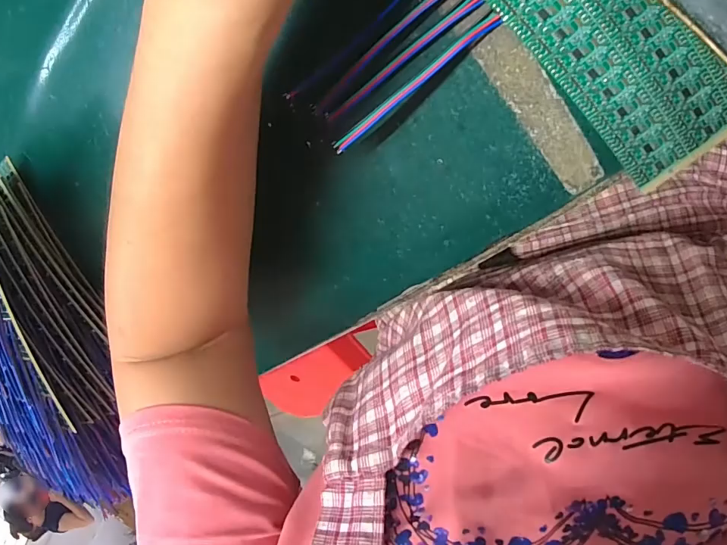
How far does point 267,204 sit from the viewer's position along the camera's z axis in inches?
10.82

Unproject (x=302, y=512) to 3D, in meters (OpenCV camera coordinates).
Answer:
(-0.031, 0.113, 0.196)

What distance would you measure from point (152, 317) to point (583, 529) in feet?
0.677

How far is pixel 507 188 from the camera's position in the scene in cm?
23.0

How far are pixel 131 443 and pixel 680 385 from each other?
26.6cm

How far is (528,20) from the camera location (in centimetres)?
17.3

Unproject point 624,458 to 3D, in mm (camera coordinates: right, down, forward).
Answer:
(105, 81, 160)

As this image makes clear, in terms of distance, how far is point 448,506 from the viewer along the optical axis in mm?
175

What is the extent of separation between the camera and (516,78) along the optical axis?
0.632 ft

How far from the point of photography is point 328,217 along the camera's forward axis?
0.271 m

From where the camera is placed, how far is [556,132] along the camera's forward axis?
0.204 metres

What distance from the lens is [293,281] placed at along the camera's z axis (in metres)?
0.309

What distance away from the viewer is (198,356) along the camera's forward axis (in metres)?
0.236

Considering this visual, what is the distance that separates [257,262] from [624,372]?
231 millimetres

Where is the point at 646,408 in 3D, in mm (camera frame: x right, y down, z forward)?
(120, 64, 170)

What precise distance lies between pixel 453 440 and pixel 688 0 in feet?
0.648
